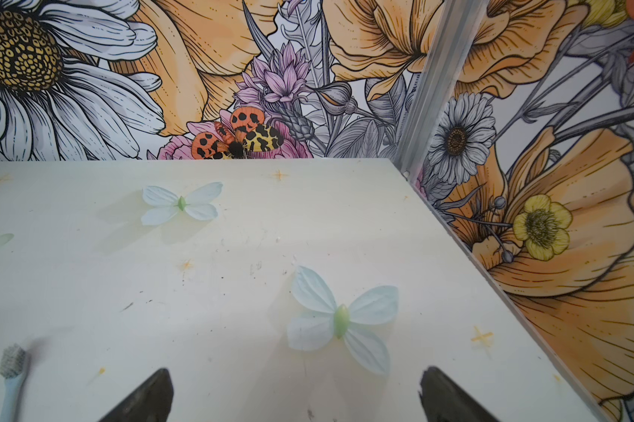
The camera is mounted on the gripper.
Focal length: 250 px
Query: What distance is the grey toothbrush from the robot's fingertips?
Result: 22.3 cm.
